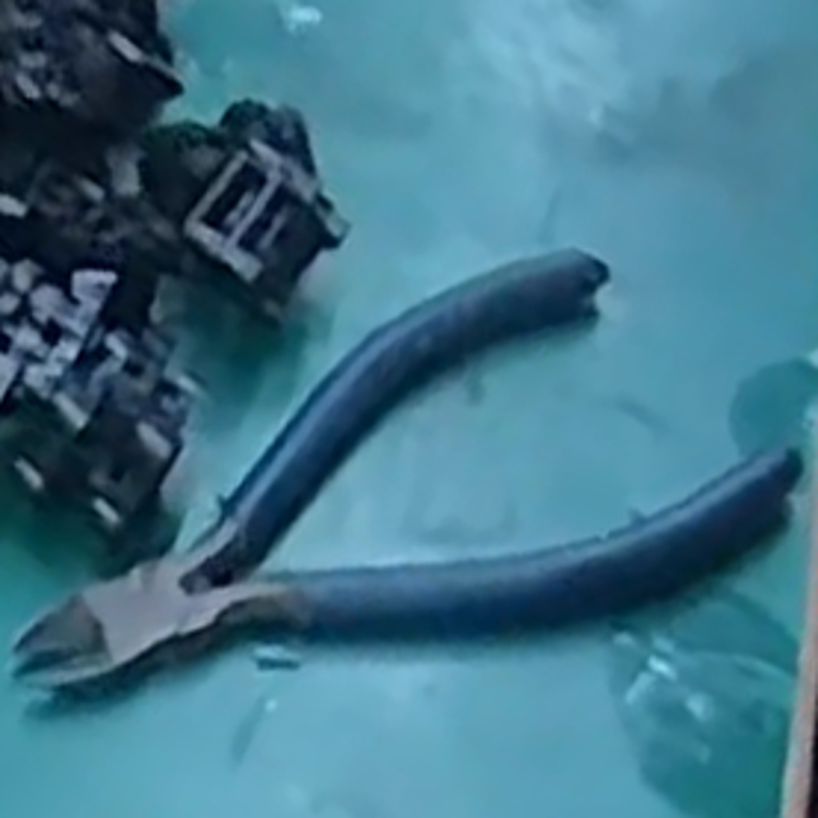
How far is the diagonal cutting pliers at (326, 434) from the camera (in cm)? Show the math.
Opposite edges: (55, 699), (799, 448)
True size across the line of sight ≈ 11.9 cm
Size in pixels = √((799 - 55)² + (699 - 448)²) = 785 px
Focal length ≈ 2250 px
Distance from the camera = focal length × true size / size in pixels = 2250 × 11.9 / 785 = 34.1 cm
